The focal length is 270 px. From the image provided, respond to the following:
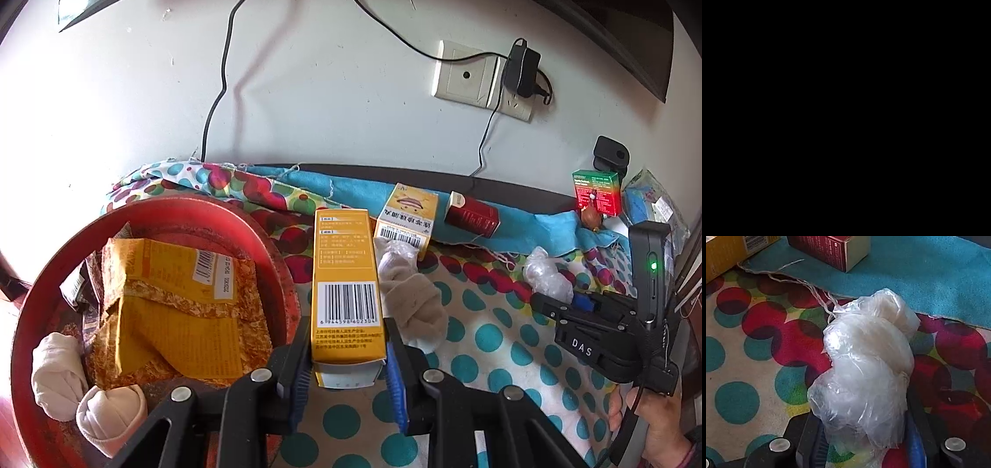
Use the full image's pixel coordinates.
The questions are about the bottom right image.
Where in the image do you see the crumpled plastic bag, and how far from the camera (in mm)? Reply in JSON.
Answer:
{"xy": [867, 373], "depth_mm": 98}

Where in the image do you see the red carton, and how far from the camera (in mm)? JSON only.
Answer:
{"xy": [826, 238], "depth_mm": 167}

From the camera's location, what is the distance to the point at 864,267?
18.2 cm

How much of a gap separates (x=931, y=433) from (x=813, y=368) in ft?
0.248

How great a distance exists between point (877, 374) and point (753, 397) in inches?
2.82

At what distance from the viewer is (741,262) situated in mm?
189

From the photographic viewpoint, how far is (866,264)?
0.603 feet

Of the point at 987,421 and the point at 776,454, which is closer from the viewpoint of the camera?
the point at 776,454

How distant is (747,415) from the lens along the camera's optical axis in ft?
0.420

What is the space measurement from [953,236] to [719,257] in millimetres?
183

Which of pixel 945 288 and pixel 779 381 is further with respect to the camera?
pixel 945 288

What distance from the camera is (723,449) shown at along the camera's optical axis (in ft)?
0.384

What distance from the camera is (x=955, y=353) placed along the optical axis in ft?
0.464

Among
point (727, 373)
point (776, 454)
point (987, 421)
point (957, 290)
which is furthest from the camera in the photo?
point (957, 290)

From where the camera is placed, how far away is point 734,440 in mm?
120

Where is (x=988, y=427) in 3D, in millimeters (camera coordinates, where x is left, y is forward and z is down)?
(-68, 117, 38)

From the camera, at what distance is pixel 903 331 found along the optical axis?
0.386 ft

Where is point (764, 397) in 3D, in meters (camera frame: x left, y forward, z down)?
(0.043, 0.134, 0.024)

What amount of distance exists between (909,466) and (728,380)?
10.2cm
